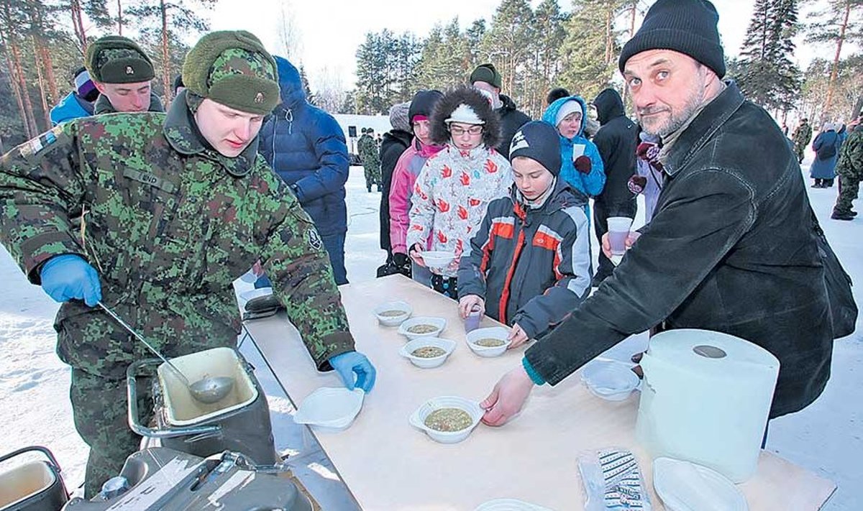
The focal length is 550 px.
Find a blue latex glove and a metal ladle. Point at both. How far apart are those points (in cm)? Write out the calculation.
Blue latex glove: pixel (70, 279), depth ≈ 119.6 cm
Metal ladle: pixel (199, 386), depth ≈ 127.9 cm
Offset across the image ≈ 35.0 cm
Depth offset = 127.9 − 119.6 = 8.3 cm
Total distance = √(offset across the image² + depth offset²) = √(35.0² + 8.3²) = 36.0 cm
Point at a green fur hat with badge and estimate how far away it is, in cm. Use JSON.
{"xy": [232, 72], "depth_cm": 126.1}
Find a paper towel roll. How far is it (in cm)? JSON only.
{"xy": [707, 399], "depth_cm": 98.2}
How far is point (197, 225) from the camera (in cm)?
136.6
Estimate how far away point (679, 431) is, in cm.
104.5
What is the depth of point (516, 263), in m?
1.888
